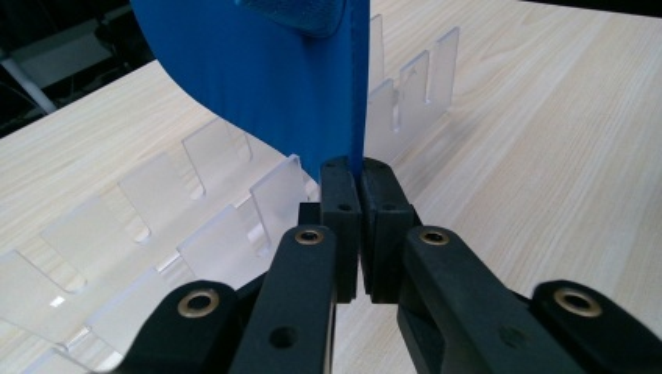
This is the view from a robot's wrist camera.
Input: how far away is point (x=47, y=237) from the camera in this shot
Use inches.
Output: 6.1 in from the camera.
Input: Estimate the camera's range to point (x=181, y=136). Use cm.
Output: Point (x=181, y=136) sits about 30.1 cm away.
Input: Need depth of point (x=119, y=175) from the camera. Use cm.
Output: Depth: 27.8 cm.
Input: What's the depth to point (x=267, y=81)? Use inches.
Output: 6.7 in or so.
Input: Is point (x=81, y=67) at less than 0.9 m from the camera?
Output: No.
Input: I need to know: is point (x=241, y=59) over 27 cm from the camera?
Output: No.
